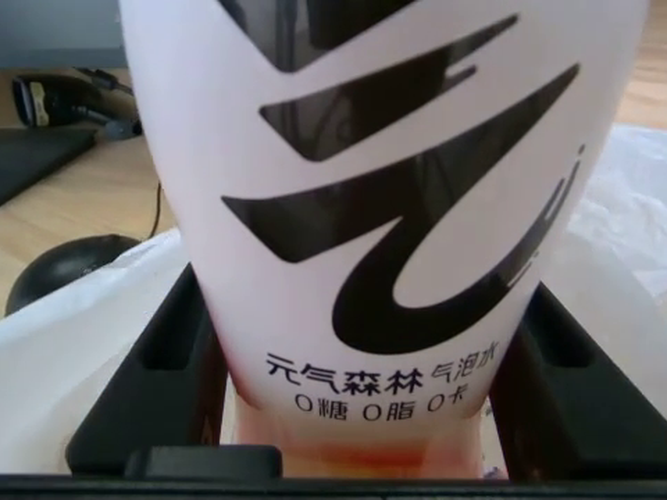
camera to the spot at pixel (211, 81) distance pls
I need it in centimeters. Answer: The depth is 4.8 centimeters.
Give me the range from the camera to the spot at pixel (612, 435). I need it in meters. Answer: The camera is 0.067 meters from the spot at pixel (612, 435).
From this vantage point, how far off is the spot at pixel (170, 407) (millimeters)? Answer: 71 millimeters, roughly.
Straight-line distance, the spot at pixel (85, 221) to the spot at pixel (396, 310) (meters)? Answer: Around 0.356 meters.
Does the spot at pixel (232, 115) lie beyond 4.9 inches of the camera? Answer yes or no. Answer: No
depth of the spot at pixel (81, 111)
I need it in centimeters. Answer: Approximately 52.7 centimeters.
